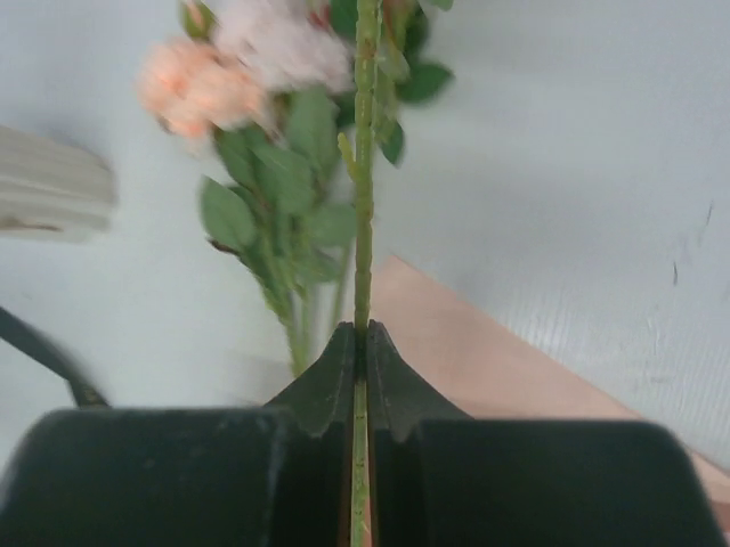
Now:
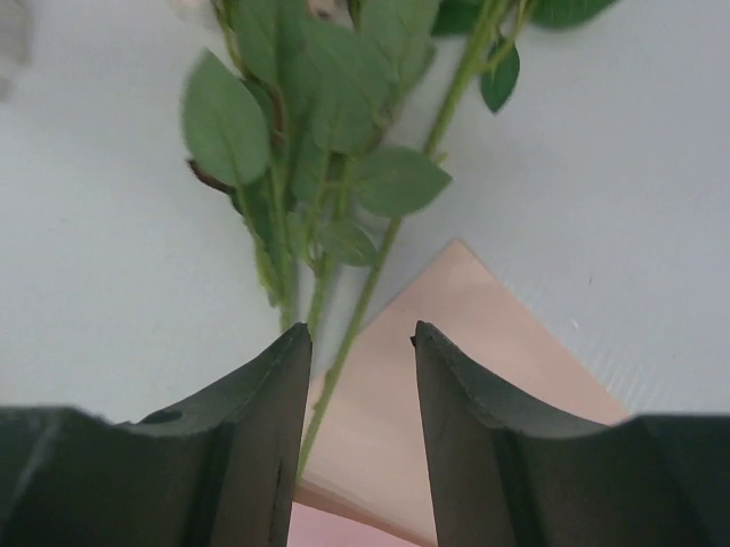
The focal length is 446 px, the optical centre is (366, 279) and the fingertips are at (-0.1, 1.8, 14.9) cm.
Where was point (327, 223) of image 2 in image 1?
[299, 261]
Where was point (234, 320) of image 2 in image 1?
[258, 337]
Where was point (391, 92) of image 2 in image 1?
[315, 174]
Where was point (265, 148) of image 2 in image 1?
[251, 224]
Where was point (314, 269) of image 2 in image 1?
[299, 292]
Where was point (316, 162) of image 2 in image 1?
[285, 225]
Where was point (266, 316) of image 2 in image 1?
[277, 329]
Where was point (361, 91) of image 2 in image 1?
[297, 178]
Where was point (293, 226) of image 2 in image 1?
[283, 267]
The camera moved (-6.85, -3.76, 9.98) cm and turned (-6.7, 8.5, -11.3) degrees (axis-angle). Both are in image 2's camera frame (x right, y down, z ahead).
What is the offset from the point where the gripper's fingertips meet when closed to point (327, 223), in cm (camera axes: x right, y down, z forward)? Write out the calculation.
In image 1: (299, 261)
Lens distortion: small
Corrected for the turn = (299, 261) rotated by (6.7, -8.5, 11.3) degrees = (239, 187)
Disparity in x = 239 - 327 = -88 px
Pixels from centre = 239 - 366 = -127 px
Depth = (focal length · move right - pixels from centre · move ahead) / disparity = (446 · (-6.85) - (-127) · 9.98) / (-88) = (-3055.1 - (-1267.46)) / (-88) = -1787.64 / (-88) = 20.3 cm
Right of the camera = (x - centre x) · depth / focal length = (327 - 366) · 20.3 / 446 = -1.8 cm
Down from the camera = (y - centre y) · depth / focal length = (223 - 279) · 20.3 / 446 = -2.5 cm
Offset = (right, down, depth) - fingertips = (-1.8, -2.5, 20.3) - (-0.1, 1.8, 14.9) = (-1.7, -4.3, 5.4) cm
Between the fingers? no
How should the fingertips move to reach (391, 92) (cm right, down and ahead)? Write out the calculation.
In image 1: (315, 174)
Lens distortion: small
Corrected for the turn = (315, 174) rotated by (6.7, -8.5, 11.3) degrees = (272, 99)
Disparity in x = 272 - 391 = -119 px
Pixels from centre = 272 - 366 = -94 px
Depth = (focal length · move right - pixels from centre · move ahead) / disparity = (446 · (-6.85) - (-94) · 9.98) / (-119) = (-3055.1 - (-938.12)) / (-119) = -2116.98 / (-119) = 17.8 cm
Right of the camera = (x - centre x) · depth / focal length = (391 - 366) · 17.8 / 446 = 1.0 cm
Down from the camera = (y - centre y) · depth / focal length = (92 - 279) · 17.8 / 446 = -7.5 cm
Offset = (right, down, depth) - fingertips = (1.0, -7.5, 17.8) - (-0.1, 1.8, 14.9) = (1.1, -9.3, 2.9) cm
Between the fingers? no
